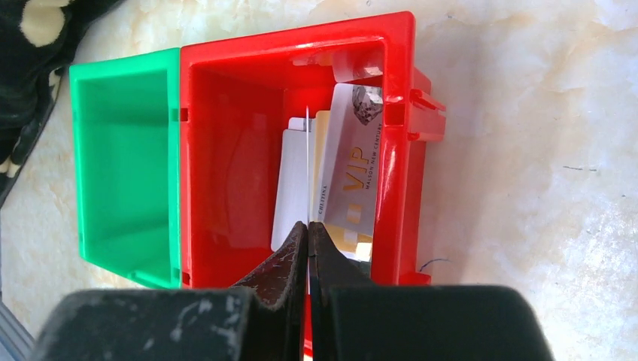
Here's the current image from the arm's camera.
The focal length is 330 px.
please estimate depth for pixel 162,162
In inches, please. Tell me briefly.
Pixel 162,162 appears at a camera distance of 10.4 in.

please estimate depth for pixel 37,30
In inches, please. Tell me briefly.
Pixel 37,30 appears at a camera distance of 11.5 in.

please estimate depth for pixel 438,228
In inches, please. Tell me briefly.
Pixel 438,228 appears at a camera distance of 7.3 in.

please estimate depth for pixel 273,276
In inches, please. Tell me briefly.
Pixel 273,276 appears at a camera distance of 3.3 in.

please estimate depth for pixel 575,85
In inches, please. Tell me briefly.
Pixel 575,85 appears at a camera distance of 5.9 in.

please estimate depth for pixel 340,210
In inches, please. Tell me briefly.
Pixel 340,210 appears at a camera distance of 7.5 in.

